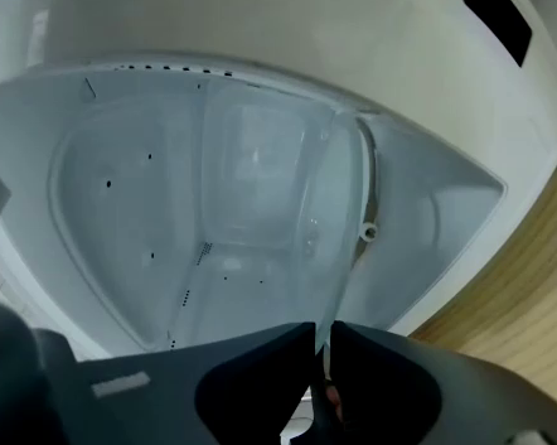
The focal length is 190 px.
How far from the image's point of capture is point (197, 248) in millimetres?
345

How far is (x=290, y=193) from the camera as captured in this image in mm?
338

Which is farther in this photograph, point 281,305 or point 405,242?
point 281,305

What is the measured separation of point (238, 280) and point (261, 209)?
0.443ft

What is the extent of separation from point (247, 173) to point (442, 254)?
0.991ft

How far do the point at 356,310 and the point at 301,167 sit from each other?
0.241 meters

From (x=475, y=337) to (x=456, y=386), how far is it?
63 millimetres

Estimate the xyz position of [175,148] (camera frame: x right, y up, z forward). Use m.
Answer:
(-0.137, 0.097, 0.241)

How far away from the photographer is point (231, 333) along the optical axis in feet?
0.855

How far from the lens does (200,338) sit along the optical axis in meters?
0.240

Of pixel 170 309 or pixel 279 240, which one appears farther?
pixel 279 240

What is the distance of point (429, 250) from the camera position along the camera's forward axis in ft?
0.214

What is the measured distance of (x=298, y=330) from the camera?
86mm

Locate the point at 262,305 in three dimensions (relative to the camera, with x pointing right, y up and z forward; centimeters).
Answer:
(-3.1, -14.0, 31.2)

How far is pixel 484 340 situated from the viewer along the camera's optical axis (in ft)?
0.171

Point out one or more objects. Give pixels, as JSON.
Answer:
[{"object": "turntable plate", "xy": [325, 257]}]

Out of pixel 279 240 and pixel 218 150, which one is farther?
pixel 279 240

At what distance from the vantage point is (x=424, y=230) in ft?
0.229
